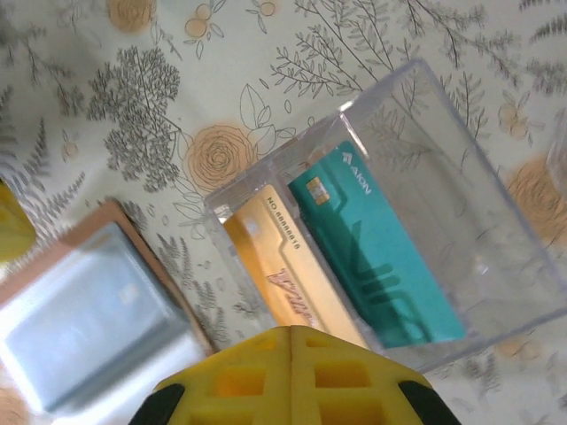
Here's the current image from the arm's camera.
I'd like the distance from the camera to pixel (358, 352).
2.9 in
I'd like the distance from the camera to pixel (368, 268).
5.7 in
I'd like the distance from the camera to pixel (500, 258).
7.0 in
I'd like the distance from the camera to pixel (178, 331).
7.2 in
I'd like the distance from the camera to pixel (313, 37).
7.5 in
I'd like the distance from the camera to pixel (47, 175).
8.1 in
